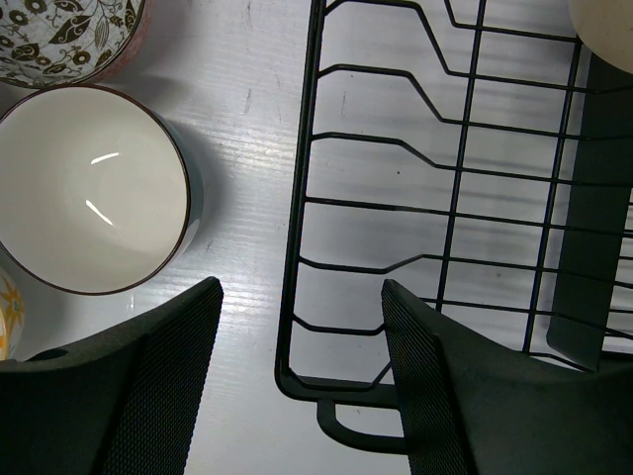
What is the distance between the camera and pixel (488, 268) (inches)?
10.9 inches
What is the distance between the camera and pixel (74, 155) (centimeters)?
26.0 centimeters
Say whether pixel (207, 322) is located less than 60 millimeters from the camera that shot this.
No
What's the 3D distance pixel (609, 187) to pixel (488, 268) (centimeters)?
8.9 centimeters
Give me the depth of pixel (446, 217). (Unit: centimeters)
27.2 centimeters
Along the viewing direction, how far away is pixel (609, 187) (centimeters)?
24.2 centimeters
